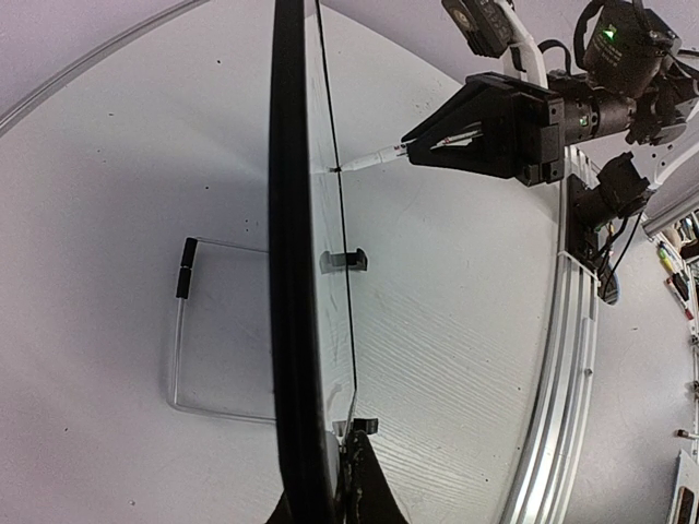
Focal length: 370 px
The surface at 438,186 has a depth from the camera of 0.47 meters.
The surface at 366,490 and the surface at 60,84 are 0.54 meters apart.
The z-distance from the camera to the surface at 473,241 is 0.44 meters.
Relative to the camera, the surface at 368,313 is deeper than the surface at 630,38 by 0.19 meters.
The surface at 132,191 lies at roughly 0.33 meters from the camera.
